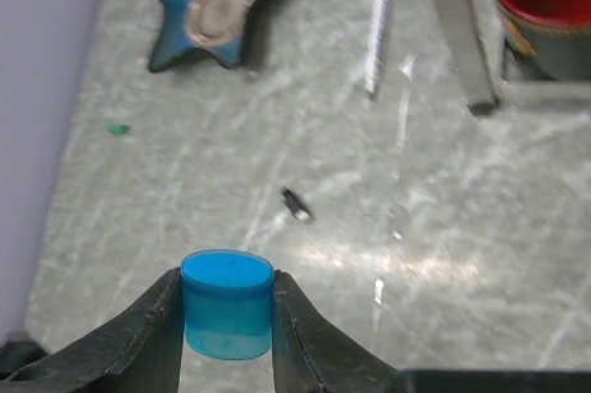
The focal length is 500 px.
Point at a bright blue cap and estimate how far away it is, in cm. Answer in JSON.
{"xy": [228, 286], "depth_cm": 13.6}
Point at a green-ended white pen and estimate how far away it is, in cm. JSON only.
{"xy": [382, 4], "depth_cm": 49.0}
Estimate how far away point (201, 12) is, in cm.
63.0
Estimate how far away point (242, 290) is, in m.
0.14
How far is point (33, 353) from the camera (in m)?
0.23
